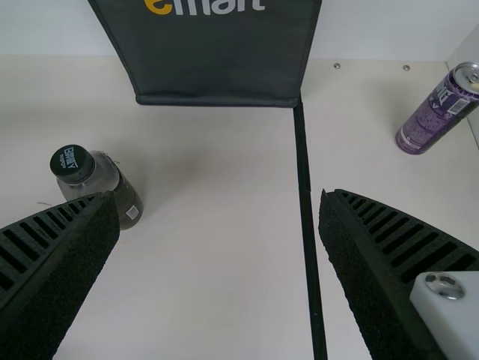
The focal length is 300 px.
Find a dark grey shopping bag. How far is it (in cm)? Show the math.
Location: (221, 52)
Edge pixels: (118, 53), (308, 53)
Apparent size = 308 − 118 = 190 px
Real size ≈ 28.6 cm
Depth = focal length × real size ÷ apparent size = 300 × 28.6 ÷ 190 = 45.2 cm
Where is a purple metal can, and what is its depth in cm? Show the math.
Location: (451, 101)
Edge pixels: (429, 96), (457, 123)
Apparent size = √((457 − 429)² + (123 − 96)²) = 39 px
Real size ≈ 5.4 cm
Depth = focal length × real size ÷ apparent size = 300 × 5.4 ÷ 39 = 41.5 cm
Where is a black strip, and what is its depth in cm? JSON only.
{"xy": [318, 335], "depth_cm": 38.0}
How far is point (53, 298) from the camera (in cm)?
7.2
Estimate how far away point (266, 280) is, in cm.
40.9
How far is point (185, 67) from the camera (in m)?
0.459
